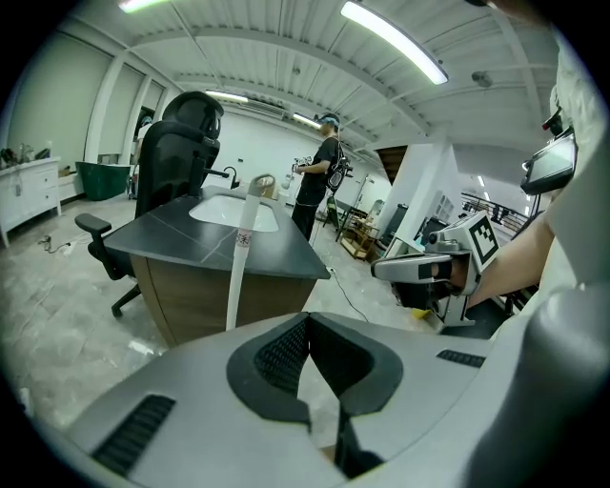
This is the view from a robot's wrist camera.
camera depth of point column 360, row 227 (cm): 314.1
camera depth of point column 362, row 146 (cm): 392.8
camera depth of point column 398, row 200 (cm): 270.7
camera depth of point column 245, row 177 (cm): 432.4
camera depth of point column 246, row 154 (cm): 402.0
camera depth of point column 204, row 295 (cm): 30.1
